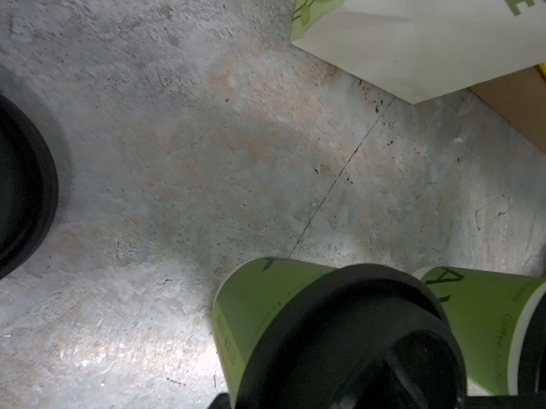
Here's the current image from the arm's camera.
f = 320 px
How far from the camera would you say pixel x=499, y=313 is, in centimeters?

16.8 centimeters.

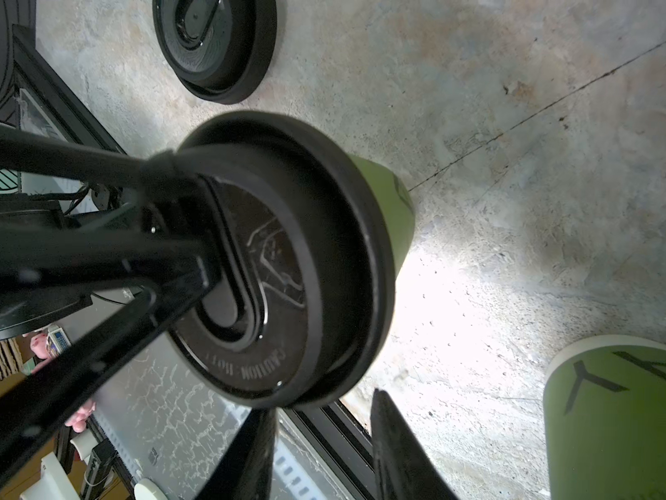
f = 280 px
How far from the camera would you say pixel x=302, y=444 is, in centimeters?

25.5 centimeters.

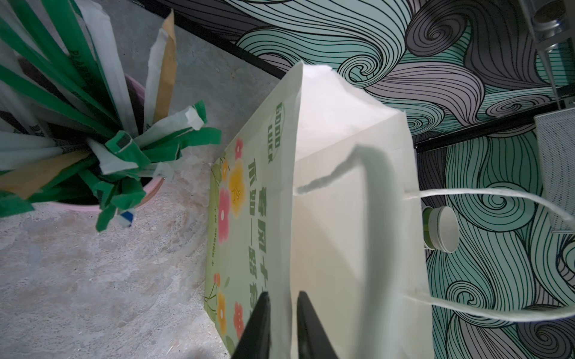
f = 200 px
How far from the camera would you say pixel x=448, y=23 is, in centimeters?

36.4 centimeters.

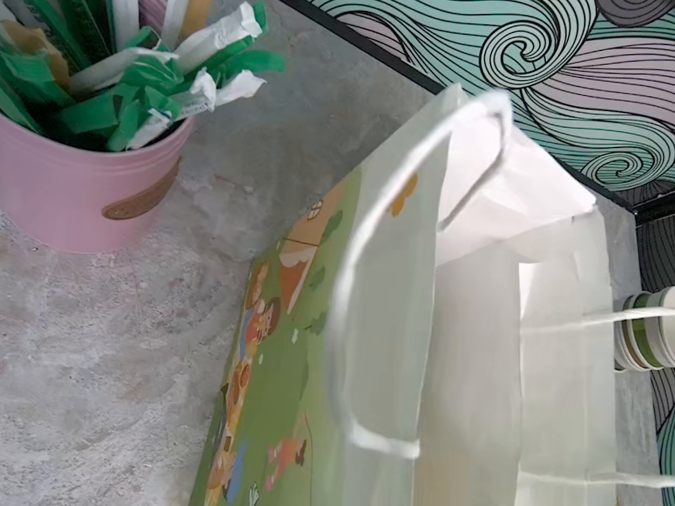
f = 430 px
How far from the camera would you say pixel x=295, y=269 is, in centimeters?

28.0 centimeters.

